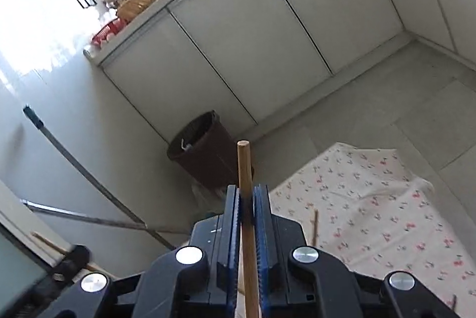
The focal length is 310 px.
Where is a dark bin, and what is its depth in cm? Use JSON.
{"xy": [204, 149], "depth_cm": 111.1}
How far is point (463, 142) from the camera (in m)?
0.728
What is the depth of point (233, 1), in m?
1.145
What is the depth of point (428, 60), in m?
1.106
